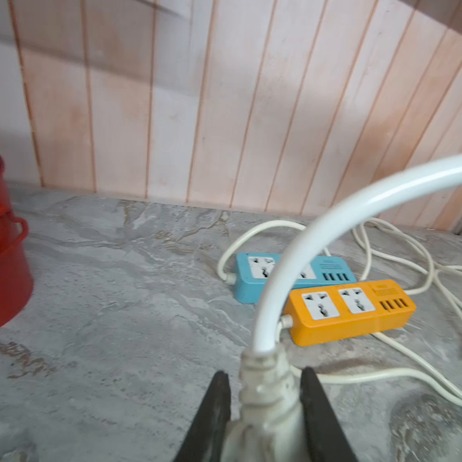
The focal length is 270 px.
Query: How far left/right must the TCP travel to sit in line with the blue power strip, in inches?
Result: right: 3.0 inches
